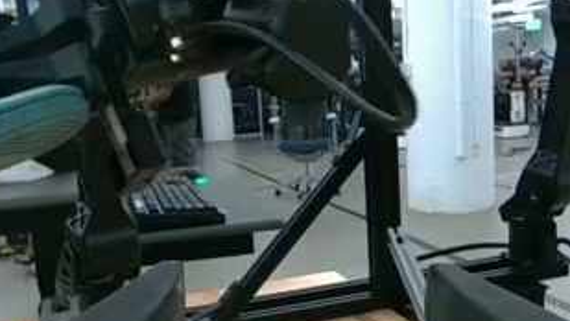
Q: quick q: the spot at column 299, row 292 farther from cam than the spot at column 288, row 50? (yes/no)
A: yes
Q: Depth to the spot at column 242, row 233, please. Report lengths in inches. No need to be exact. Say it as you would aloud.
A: forty-two inches
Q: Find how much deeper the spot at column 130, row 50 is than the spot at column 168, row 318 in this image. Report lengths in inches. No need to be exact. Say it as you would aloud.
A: ten inches
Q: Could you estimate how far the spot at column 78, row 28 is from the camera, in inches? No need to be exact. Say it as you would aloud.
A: thirteen inches
